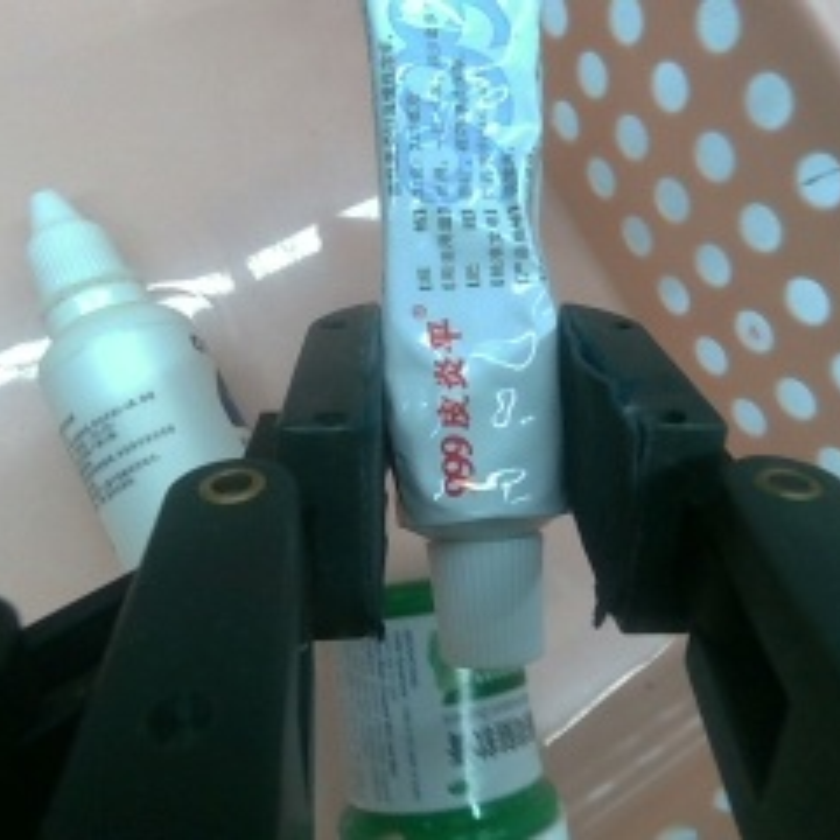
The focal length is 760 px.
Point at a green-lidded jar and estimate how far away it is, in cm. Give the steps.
Position in the image: (449, 778)
Opposite edges: (345, 713), (531, 709)
Size in the image = √((531 − 345)² + (713 − 709)²) = 186 px
Real size ≈ 3.1 cm
Distance from the camera = focal length × real size / size in the image = 760 × 3.1 / 186 = 12.7 cm
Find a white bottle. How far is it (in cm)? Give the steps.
Position in the image: (127, 376)
Opposite edges: (48, 398), (190, 331)
Size in the image = √((190 − 48)² + (398 − 331)²) = 157 px
Real size ≈ 2.8 cm
Distance from the camera = focal length × real size / size in the image = 760 × 2.8 / 157 = 13.6 cm
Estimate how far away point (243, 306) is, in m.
0.167
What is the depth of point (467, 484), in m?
0.089
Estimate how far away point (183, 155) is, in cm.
17.2
